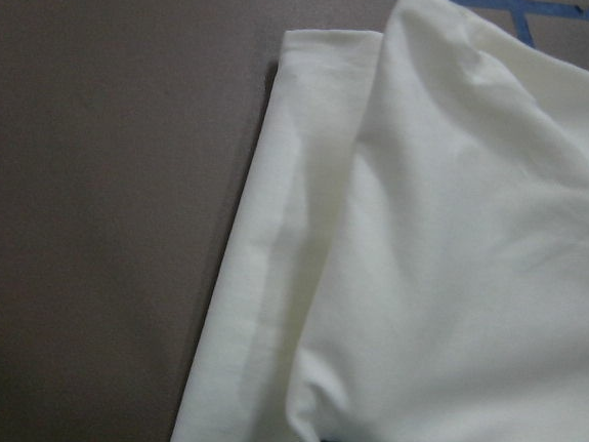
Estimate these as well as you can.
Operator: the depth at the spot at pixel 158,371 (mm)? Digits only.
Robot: 165
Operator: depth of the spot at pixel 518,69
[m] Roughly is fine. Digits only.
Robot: 0.24
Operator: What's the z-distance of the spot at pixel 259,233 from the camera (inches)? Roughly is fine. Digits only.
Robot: 7
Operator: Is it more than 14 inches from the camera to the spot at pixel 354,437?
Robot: no
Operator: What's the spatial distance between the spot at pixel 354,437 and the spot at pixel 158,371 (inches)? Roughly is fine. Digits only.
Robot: 3
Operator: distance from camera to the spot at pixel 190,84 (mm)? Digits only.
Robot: 201
